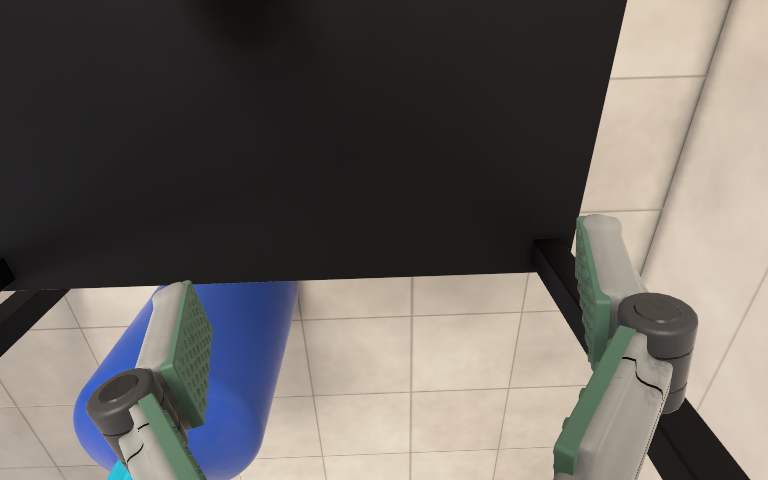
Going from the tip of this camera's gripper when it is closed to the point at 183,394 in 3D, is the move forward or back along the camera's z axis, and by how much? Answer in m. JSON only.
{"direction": "back", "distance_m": 0.039}

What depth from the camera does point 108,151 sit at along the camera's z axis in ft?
1.100

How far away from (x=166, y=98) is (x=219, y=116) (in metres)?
0.039

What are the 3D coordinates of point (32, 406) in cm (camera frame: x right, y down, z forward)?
(-107.1, 50.7, 129.7)

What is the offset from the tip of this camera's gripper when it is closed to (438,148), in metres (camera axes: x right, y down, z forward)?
(0.044, -0.087, 0.183)

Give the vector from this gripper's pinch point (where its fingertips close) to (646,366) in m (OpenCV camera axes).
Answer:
(0.057, 0.014, -0.065)

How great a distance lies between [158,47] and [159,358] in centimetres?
26.7

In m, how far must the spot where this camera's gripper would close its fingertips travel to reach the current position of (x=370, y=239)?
0.224

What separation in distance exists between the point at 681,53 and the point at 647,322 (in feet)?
3.293

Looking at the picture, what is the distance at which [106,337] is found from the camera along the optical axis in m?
1.171

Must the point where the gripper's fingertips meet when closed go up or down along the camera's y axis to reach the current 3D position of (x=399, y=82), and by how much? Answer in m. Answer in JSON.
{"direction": "up", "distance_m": 0.130}

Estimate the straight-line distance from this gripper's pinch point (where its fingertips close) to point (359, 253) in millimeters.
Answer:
231

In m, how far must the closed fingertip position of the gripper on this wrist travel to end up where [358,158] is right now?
0.203

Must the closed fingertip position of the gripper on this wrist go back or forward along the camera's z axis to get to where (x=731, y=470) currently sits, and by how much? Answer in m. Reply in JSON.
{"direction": "forward", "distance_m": 0.038}

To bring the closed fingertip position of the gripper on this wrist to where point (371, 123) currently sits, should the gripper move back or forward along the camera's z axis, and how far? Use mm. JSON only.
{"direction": "forward", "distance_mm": 172}

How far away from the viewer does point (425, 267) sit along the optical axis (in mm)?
397

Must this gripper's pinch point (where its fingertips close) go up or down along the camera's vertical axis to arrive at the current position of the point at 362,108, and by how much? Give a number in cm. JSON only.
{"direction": "up", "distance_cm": 11.4}

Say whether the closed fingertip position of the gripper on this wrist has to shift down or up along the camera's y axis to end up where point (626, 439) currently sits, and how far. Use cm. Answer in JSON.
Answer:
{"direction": "down", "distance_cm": 2.4}

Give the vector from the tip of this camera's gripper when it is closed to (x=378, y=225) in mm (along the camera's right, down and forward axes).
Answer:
(-5, -26, 216)

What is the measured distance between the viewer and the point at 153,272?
39.2 centimetres
